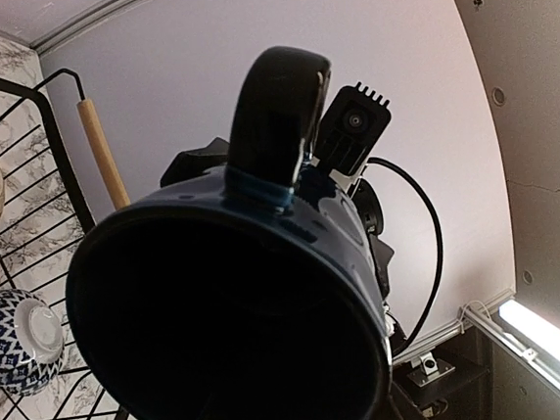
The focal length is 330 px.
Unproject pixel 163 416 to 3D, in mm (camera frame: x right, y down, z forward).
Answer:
(-37, 64, 85)

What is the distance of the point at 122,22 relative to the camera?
570 mm

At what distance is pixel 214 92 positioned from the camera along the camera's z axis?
0.62m

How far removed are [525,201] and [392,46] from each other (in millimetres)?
1839

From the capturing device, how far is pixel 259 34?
0.61 m

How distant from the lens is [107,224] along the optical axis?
64 millimetres

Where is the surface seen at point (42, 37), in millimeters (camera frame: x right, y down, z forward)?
(-505, -369, 514)

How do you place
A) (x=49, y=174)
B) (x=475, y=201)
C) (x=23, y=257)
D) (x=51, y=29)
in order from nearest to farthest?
(x=23, y=257) < (x=49, y=174) < (x=51, y=29) < (x=475, y=201)

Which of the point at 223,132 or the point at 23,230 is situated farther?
the point at 223,132

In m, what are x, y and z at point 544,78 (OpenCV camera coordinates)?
(1.443, -0.752, 1.317)

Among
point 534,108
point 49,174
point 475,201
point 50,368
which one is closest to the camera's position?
point 50,368

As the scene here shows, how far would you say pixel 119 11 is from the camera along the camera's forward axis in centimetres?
55.8

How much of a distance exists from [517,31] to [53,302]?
2.25 m

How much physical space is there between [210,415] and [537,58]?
6.865 ft

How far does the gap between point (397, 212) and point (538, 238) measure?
1.80 meters

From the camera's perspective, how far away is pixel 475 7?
5.240ft

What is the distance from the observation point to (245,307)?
4.92 inches

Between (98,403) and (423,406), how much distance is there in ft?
2.28

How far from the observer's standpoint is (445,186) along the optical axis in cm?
71.0

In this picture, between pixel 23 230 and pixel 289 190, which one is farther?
pixel 23 230

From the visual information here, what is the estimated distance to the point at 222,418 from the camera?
86 mm

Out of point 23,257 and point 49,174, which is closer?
point 23,257

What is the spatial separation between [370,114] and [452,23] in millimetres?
699
